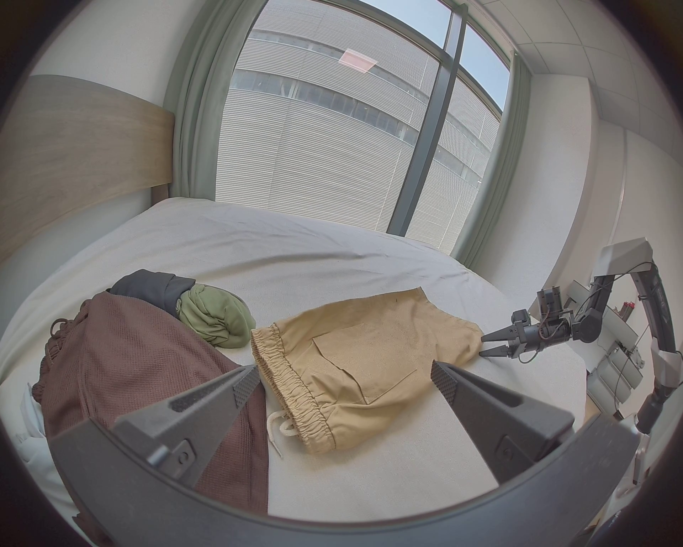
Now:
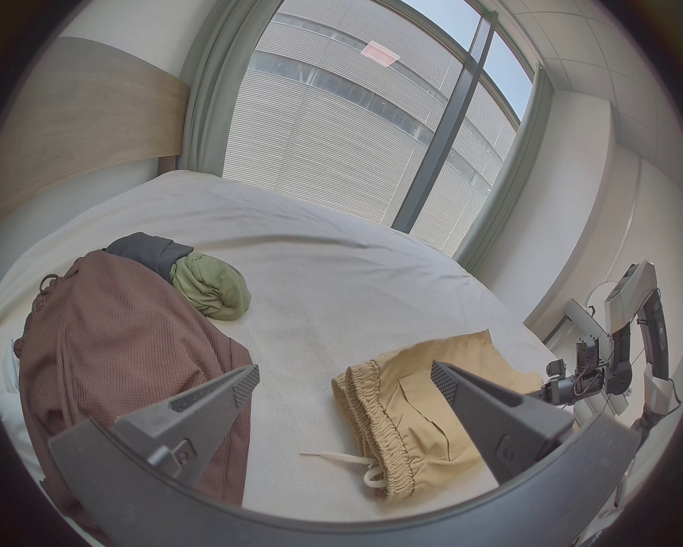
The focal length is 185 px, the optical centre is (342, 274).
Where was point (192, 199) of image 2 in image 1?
[188, 226]
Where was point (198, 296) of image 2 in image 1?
[205, 328]
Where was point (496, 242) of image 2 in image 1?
[492, 233]
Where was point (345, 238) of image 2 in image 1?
[342, 249]
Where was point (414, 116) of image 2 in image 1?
[398, 118]
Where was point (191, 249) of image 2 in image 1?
[193, 281]
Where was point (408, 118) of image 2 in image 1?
[392, 120]
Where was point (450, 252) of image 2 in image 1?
[448, 248]
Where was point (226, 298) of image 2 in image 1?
[232, 327]
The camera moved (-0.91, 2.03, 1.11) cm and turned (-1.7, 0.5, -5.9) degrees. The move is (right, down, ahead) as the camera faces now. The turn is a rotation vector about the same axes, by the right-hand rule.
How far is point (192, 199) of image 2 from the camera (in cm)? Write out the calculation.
In image 1: (188, 226)
Lens distortion: too large to triangulate
Depth by eye ~ 48.3 cm
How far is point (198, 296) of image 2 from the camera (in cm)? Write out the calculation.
In image 1: (205, 328)
Lens distortion: too large to triangulate
Depth by eye ~ 20.6 cm
